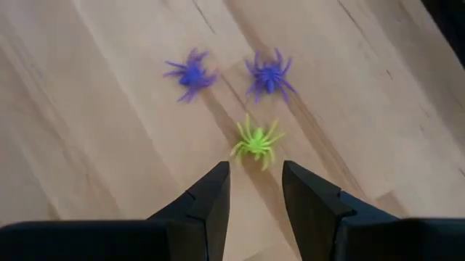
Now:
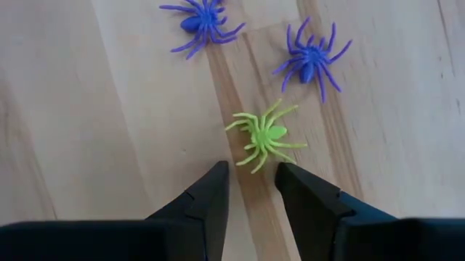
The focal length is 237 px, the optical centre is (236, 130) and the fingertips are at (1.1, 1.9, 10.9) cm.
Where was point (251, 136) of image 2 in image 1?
[248, 143]
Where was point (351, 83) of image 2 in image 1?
[303, 83]
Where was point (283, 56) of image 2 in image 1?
[251, 80]
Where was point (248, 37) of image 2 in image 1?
[224, 75]
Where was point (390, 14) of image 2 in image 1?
[314, 29]
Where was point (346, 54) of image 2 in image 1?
[292, 65]
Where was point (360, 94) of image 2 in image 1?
[313, 89]
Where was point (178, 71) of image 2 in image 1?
[185, 113]
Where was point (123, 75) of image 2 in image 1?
[153, 124]
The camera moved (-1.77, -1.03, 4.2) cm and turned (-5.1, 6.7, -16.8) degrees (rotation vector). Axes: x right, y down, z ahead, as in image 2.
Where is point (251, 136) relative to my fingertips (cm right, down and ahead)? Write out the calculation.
Match in image 1: (248, 143)
Lens distortion: small
Without the rotation = (248, 143) rotated by (5.1, -6.7, 16.8) degrees = (219, 121)
Disparity in x = 219 - 251 = -32 px
Pixels from centre = 219 - 236 = -17 px
Depth = (focal length * move right - pixels from centre * move ahead) / disparity = (237 * (-1.77) - (-17) * 4.2) / (-32) = (-419.49 - (-71.4)) / (-32) = -348.09 / (-32) = 10.9 cm
Right of the camera = (x - centre x) * depth / focal length = (251 - 236) * 10.9 / 237 = 0.7 cm
Down from the camera = (y - centre y) * depth / focal length = (136 - 130) * 10.9 / 237 = 0.3 cm
Offset = (right, down, depth) - fingertips = (0.7, 0.3, 10.9) - (1.1, 1.9, 10.9) = (-0.4, -1.6, 0.0) cm
Is that point where the fingertips would close? maybe
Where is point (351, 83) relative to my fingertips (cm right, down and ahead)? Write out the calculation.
Match in image 1: (303, 83)
Lens distortion: small
Without the rotation = (303, 83) rotated by (5.1, -6.7, 16.8) degrees = (289, 80)
Disparity in x = 289 - 351 = -62 px
Pixels from centre = 289 - 236 = 53 px
Depth = (focal length * move right - pixels from centre * move ahead) / disparity = (237 * (-1.77) - 53 * 4.2) / (-62) = (-419.49 - 222.6) / (-62) = -642.09 / (-62) = 10.4 cm
Right of the camera = (x - centre x) * depth / focal length = (351 - 236) * 10.4 / 237 = 5.0 cm
Down from the camera = (y - centre y) * depth / focal length = (83 - 130) * 10.4 / 237 = -2.1 cm
Offset = (right, down, depth) - fingertips = (5.0, -2.1, 10.4) - (1.1, 1.9, 10.9) = (3.9, -4.0, -0.5) cm
Is that point where the fingertips would close? no
